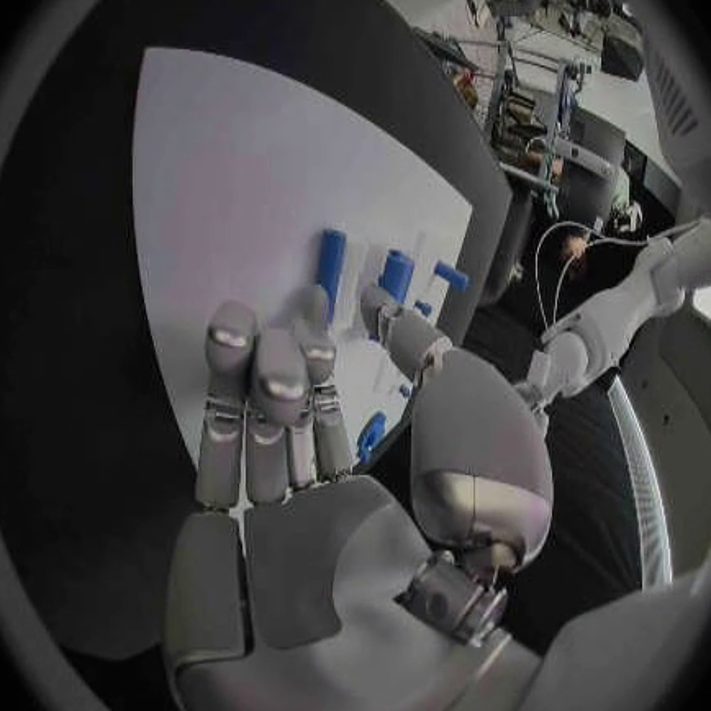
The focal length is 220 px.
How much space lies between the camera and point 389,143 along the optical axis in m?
0.128

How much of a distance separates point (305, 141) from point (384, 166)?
0.219ft

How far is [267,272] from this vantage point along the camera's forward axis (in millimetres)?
113

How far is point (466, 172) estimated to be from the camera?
228 millimetres

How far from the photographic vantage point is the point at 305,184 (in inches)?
4.09

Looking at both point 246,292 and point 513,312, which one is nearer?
point 246,292

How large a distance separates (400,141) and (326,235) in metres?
0.090

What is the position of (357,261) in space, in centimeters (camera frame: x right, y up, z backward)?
(0.2, 5.7, -16.0)

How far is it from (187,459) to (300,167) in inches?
6.63

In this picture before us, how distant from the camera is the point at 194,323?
93 mm

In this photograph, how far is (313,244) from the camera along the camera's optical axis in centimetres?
12.7

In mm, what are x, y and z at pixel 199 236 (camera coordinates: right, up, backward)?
(-70, 42, -78)

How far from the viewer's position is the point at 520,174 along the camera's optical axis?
79.6 centimetres

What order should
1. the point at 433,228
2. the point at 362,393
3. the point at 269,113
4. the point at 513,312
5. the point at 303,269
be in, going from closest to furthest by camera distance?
the point at 269,113, the point at 303,269, the point at 433,228, the point at 362,393, the point at 513,312

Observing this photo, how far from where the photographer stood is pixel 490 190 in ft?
1.058

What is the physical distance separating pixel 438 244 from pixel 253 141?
8.88 inches

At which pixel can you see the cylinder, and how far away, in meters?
[333,262], 0.129 meters

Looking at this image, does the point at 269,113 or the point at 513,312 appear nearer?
the point at 269,113
